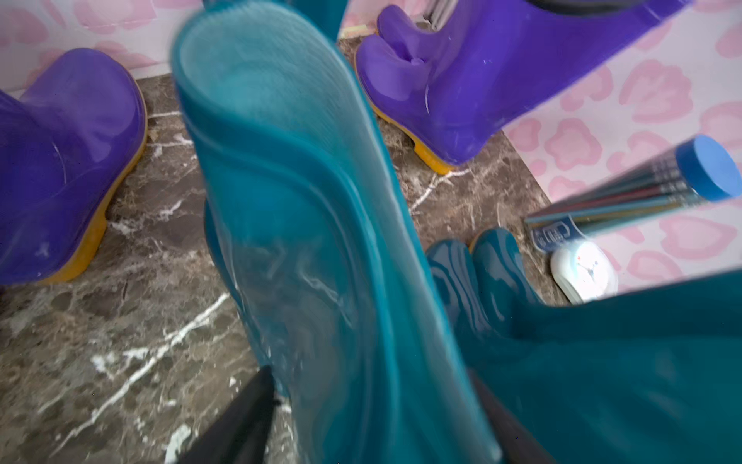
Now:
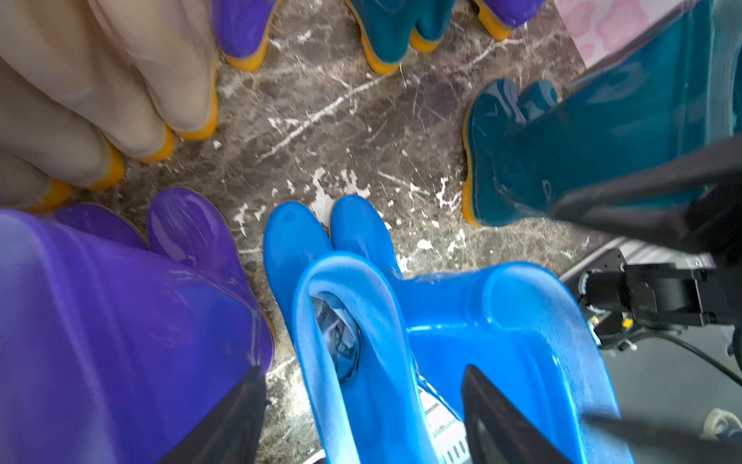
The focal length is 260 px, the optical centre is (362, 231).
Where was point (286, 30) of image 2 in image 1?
[142, 204]
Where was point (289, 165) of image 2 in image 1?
[122, 438]
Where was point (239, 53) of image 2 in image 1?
[26, 279]
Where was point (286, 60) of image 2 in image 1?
[137, 251]
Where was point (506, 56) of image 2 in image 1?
[451, 193]
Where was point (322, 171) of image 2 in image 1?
[185, 431]
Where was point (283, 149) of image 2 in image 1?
[115, 409]
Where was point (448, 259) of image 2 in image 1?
out of view
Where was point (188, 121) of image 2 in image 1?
out of view
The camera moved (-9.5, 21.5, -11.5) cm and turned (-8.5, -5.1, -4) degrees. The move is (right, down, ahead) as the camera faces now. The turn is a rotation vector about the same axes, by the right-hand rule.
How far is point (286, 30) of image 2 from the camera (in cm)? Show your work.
Same point in image 1: (142, 204)
Lens distortion: small, but non-square pixels can throw off triangulation
Depth by eye ≈ 41.9 cm
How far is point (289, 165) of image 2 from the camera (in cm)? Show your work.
Same point in image 1: (122, 438)
Lens distortion: small, but non-square pixels can throw off triangulation
Depth by eye ≈ 39.0 cm
